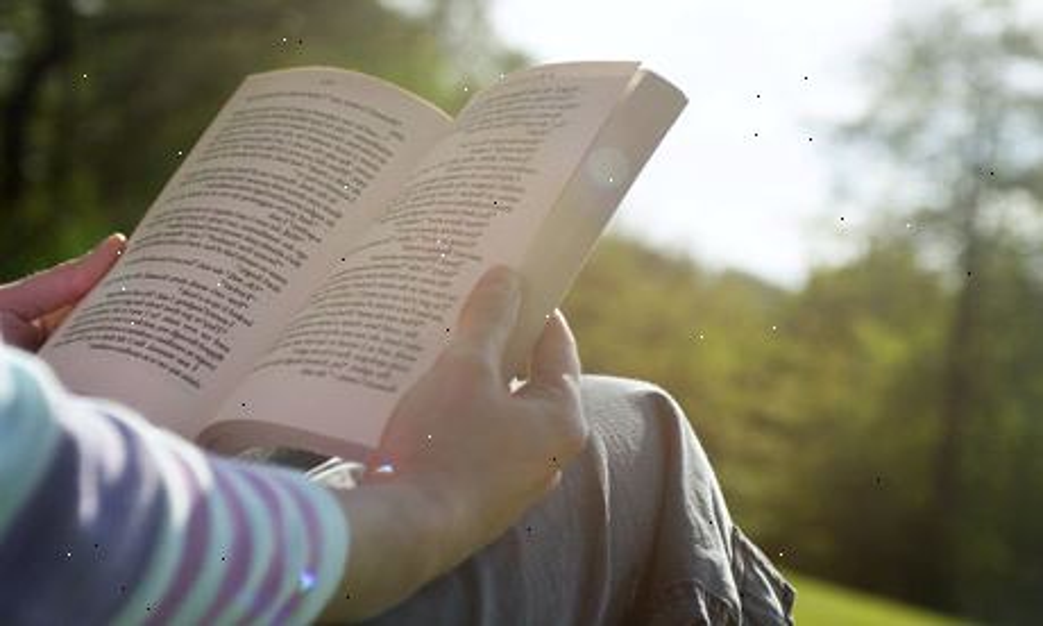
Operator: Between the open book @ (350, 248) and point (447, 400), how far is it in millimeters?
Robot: 148 millimeters.
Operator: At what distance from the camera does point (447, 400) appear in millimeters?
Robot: 723 millimeters.
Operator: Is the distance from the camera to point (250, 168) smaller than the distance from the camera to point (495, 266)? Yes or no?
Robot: No.
